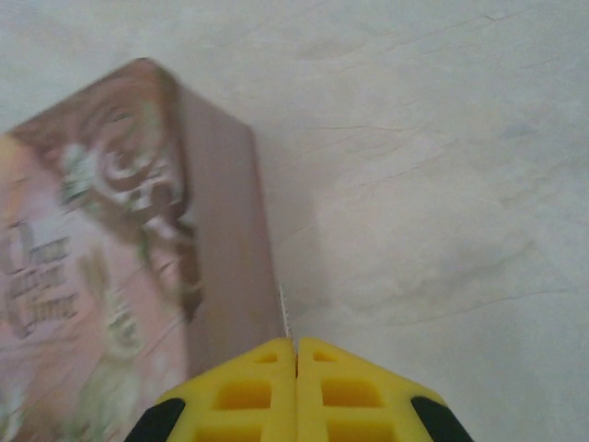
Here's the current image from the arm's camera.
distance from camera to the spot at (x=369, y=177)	19.9 cm
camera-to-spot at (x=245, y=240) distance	19.0 cm
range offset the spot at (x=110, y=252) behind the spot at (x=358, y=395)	8.4 cm
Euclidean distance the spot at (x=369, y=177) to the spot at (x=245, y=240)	7.6 cm
